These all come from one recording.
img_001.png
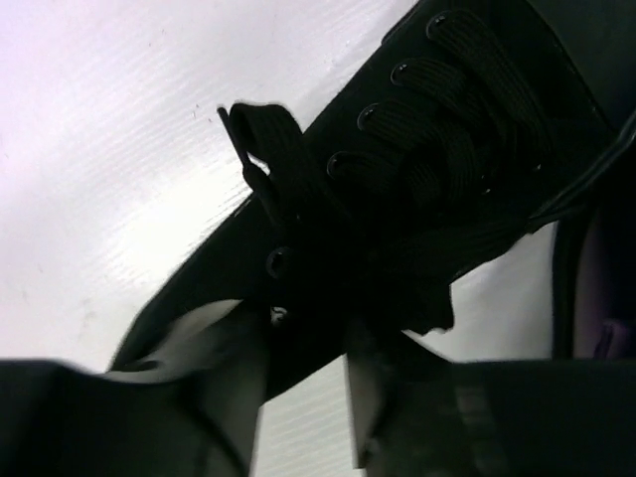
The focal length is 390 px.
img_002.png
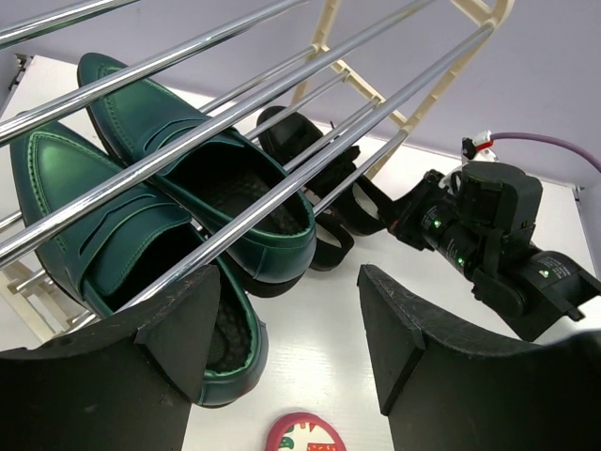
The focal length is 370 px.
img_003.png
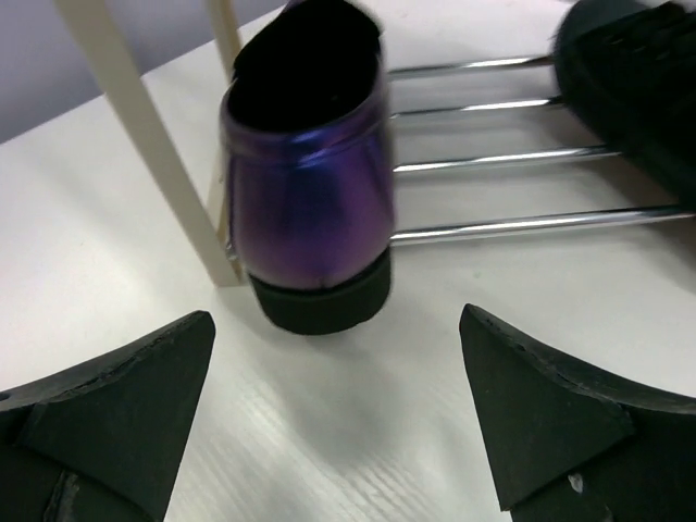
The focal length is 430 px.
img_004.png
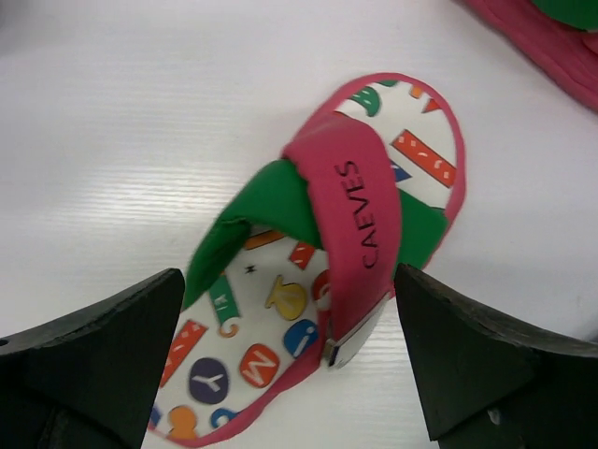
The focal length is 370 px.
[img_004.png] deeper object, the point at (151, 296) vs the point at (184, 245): the point at (184, 245)
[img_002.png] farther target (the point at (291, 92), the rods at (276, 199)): the point at (291, 92)
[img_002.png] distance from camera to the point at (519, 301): 32.7 centimeters
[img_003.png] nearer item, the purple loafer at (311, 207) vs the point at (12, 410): the point at (12, 410)
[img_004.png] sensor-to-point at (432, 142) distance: 20.5 centimeters
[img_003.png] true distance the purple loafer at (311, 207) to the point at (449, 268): 12.4 centimeters
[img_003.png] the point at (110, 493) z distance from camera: 8.6 centimeters
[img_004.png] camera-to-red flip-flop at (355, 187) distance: 15.9 centimeters
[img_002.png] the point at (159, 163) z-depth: 20.1 centimeters
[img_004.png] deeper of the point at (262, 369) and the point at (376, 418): the point at (376, 418)
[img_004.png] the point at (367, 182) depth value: 16.2 centimeters
